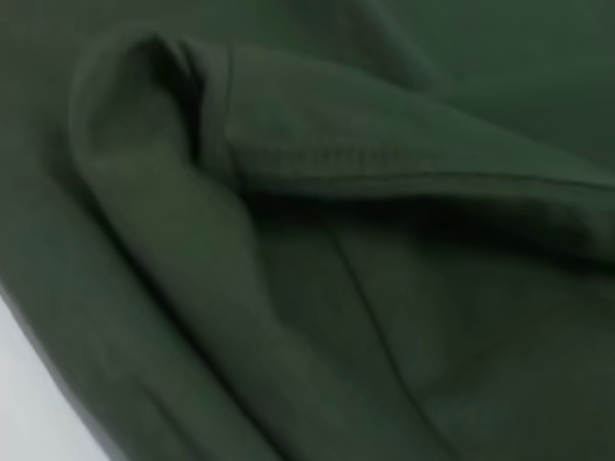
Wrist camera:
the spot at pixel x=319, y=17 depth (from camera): 32.0 cm
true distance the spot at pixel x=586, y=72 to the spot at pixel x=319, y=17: 7.8 cm
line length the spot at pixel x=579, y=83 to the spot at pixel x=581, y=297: 7.5 cm
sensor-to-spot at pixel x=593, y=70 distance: 32.1 cm
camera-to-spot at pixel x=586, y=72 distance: 32.0 cm
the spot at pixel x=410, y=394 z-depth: 24.4 cm
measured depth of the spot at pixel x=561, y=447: 24.0 cm
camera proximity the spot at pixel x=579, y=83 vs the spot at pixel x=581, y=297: the spot at pixel x=581, y=297
